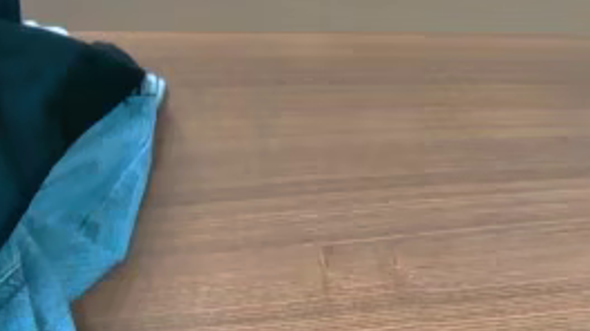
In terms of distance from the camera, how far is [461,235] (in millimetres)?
402

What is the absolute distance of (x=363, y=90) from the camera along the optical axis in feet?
1.780

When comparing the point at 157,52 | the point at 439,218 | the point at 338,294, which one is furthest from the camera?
the point at 157,52

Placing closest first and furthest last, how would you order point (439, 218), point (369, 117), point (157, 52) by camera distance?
point (439, 218) < point (369, 117) < point (157, 52)

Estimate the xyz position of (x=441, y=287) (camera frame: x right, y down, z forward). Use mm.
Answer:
(75, 62, 367)

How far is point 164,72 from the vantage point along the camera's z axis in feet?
1.809

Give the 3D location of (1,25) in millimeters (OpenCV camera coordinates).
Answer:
(-132, -65, 355)

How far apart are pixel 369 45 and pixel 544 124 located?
170 millimetres

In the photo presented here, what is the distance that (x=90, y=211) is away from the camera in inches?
15.46

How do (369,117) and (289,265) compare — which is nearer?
(289,265)

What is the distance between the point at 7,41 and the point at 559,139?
1.144ft

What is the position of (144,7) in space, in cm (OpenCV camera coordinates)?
(-11.9, -12.8, 60.6)

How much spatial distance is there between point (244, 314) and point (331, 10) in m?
0.340

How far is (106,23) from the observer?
0.612 meters

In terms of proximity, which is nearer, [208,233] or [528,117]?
[208,233]

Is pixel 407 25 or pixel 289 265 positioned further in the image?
pixel 407 25

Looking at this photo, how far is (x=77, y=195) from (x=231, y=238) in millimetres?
81

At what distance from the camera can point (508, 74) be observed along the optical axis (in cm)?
57.8

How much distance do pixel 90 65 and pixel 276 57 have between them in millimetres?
208

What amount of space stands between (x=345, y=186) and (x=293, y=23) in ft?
0.758

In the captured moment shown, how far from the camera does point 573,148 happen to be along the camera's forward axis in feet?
1.595

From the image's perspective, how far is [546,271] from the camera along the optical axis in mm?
378

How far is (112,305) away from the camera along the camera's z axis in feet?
1.165
